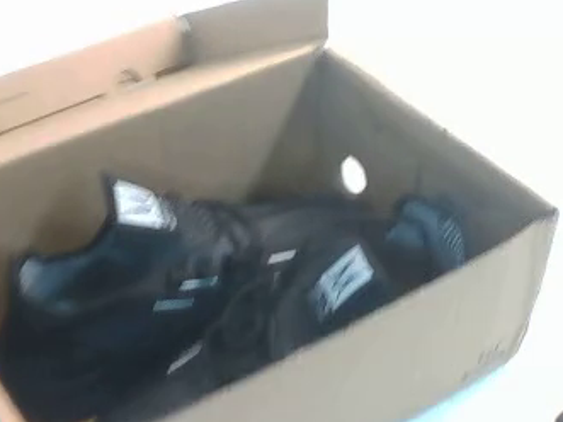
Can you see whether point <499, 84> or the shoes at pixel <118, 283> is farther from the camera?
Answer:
Point <499, 84>
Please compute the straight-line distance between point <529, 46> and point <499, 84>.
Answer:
6.6 cm
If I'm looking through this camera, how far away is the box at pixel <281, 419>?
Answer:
50.0 cm
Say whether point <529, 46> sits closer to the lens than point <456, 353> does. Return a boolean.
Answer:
False
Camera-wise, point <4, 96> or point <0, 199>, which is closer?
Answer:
Point <0, 199>
